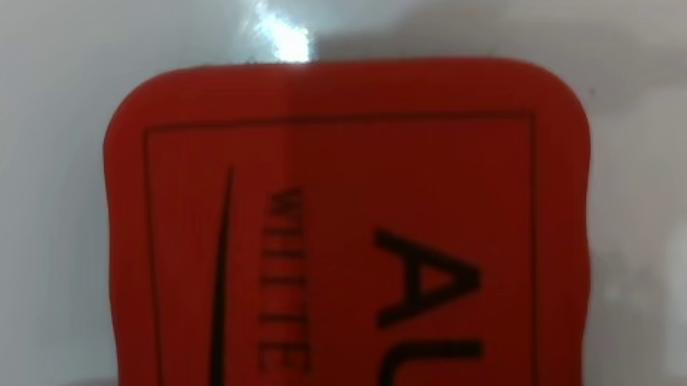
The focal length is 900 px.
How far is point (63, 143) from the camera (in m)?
0.120
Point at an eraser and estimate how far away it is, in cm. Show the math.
Location: (349, 312)
Opposite edges: (113, 312), (585, 312)
Apparent span = 585 − 113 = 472 px
True span ≈ 5.1 cm
Depth = focal length × true span ÷ apparent span = 900 × 5.1 ÷ 472 = 9.7 cm
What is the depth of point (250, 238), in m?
0.096
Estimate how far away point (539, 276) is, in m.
0.095
